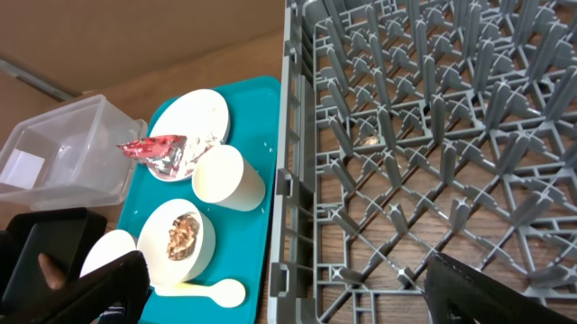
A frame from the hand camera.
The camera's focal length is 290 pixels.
nearer of point (483, 173) and point (230, 268) ... point (483, 173)
nearer of point (160, 73) and point (139, 14) ... point (139, 14)
nearer of point (436, 278) and point (334, 98) ... point (436, 278)
viewer distance to point (257, 234) (centimetres) ... 40.4
